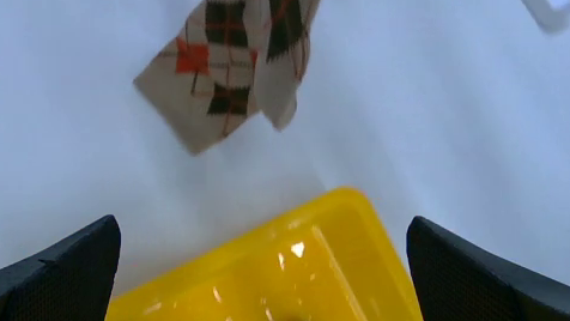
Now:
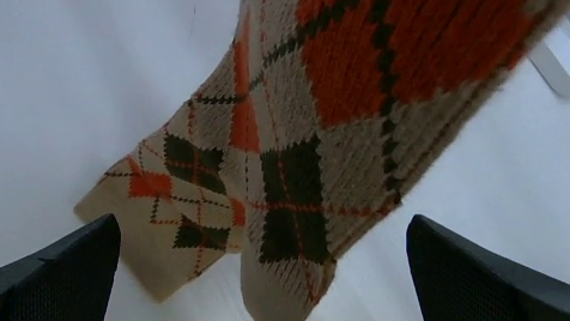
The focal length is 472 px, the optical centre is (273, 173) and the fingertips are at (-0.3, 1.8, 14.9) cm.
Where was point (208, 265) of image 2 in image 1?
[233, 129]
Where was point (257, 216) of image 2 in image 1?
[265, 34]
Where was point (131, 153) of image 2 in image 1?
[179, 33]
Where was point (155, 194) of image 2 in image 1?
[195, 69]
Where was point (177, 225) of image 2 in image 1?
[211, 97]
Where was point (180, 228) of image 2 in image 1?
[212, 99]
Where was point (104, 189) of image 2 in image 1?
[157, 66]
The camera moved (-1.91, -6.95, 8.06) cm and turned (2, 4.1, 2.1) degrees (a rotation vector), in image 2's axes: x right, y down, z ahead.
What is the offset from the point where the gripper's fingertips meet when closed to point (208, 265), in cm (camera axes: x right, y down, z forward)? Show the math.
In image 1: (233, 129)
Lens distortion: small
Corrected for the turn = (233, 129) rotated by (-2, -4.1, -2.1) degrees = (198, 147)
Parallax in y = 147 - 265 = -118 px
Pixels from centre = 147 - 173 = -26 px
Depth = (focal length · move down - pixels from centre · move ahead) / parallax = (472 · (-6.95) - (-26) · 8.06) / (-118) = (-3280.4 - (-209.56)) / (-118) = -3070.84 / (-118) = 26.0 cm
Right of the camera = (x - centre x) · depth / focal length = (208 - 273) · 26.0 / 472 = -3.6 cm
Down from the camera = (y - centre y) · depth / focal length = (265 - 173) · 26.0 / 472 = 5.1 cm
From the fingertips = (right, down, depth) - fingertips = (-3.6, 5.1, 26.0) - (-0.3, 1.8, 14.9) = (-3.3, 3.3, 11.1) cm
Would closing now pinch that exact spot? no
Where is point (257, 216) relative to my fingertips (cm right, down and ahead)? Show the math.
In image 1: (265, 34)
Lens distortion: small
Corrected for the turn = (265, 34) rotated by (-2, -4.1, -2.1) degrees = (227, 52)
Parallax in y = 52 - 216 = -164 px
Pixels from centre = 52 - 173 = -121 px
Depth = (focal length · move down - pixels from centre · move ahead) / parallax = (472 · (-6.95) - (-121) · 8.06) / (-164) = (-3280.4 - (-975.26)) / (-164) = -2305.14 / (-164) = 14.1 cm
Right of the camera = (x - centre x) · depth / focal length = (257 - 273) · 14.1 / 472 = -0.5 cm
Down from the camera = (y - centre y) · depth / focal length = (216 - 173) · 14.1 / 472 = 1.3 cm
From the fingertips = (right, down, depth) - fingertips = (-0.5, 1.3, 14.1) - (-0.3, 1.8, 14.9) = (-0.2, -0.5, -0.8) cm
Would closing now pinch that exact spot? maybe
